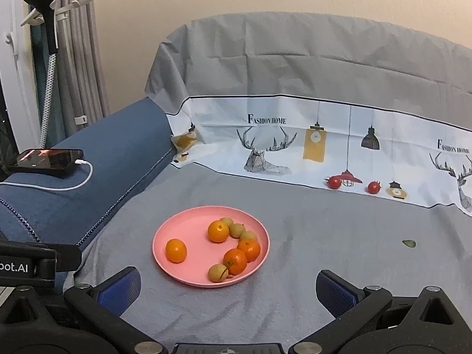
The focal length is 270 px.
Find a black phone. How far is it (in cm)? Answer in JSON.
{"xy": [57, 163], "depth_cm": 41.0}
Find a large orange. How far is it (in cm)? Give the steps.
Position in the image: (234, 259)
Edge pixels: (228, 250), (242, 271)
Span in the image = √((242 − 228)² + (271 − 250)²) = 25 px
Real span ≈ 3.9 cm
Distance = focal length × real span ÷ span in the image = 270 × 3.9 ÷ 25 = 42.1 cm
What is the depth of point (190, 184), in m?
0.651
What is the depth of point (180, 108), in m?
0.749
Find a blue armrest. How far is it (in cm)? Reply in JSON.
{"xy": [127, 146], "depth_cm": 57.6}
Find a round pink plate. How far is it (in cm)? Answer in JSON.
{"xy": [188, 226], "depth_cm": 51.3}
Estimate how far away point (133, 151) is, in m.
0.589
